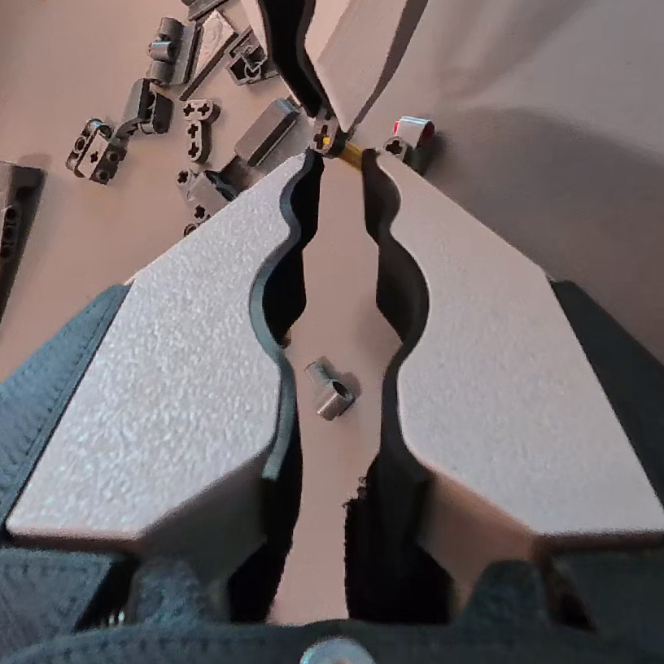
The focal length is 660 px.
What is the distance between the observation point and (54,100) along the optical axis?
0.27m

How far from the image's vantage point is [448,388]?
80 mm

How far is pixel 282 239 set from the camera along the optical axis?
0.10m

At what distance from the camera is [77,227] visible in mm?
254

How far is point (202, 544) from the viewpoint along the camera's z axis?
0.236 feet

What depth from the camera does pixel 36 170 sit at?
26.5 centimetres

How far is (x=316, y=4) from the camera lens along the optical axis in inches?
4.20

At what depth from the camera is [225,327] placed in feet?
0.29

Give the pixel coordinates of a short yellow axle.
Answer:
[351,154]
